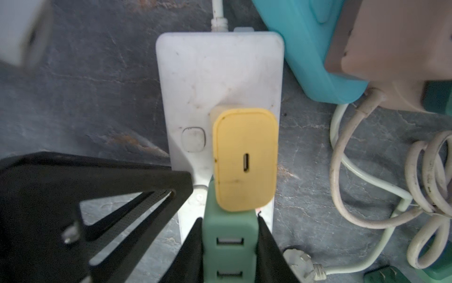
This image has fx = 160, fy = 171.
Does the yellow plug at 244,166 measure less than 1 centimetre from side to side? no
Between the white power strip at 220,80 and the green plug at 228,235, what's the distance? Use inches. 3.1 inches
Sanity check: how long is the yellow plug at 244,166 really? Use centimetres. 4.3 centimetres
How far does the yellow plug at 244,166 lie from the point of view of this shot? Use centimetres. 7.0 centimetres
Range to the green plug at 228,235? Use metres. 0.073 metres
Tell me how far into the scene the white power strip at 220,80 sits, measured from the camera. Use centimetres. 9.9 centimetres
